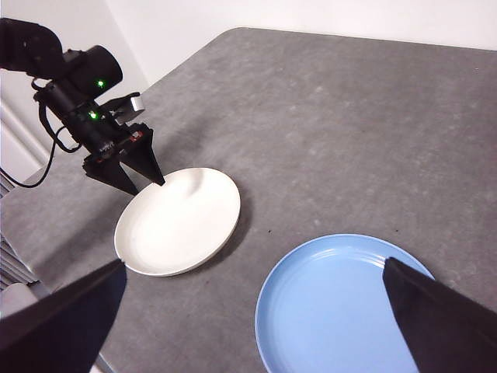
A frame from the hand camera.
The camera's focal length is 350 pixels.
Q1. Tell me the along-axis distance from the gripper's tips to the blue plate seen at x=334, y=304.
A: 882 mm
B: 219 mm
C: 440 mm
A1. B

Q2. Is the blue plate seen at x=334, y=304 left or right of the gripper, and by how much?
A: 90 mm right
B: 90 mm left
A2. A

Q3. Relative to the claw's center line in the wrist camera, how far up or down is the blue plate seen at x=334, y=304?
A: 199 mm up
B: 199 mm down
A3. B

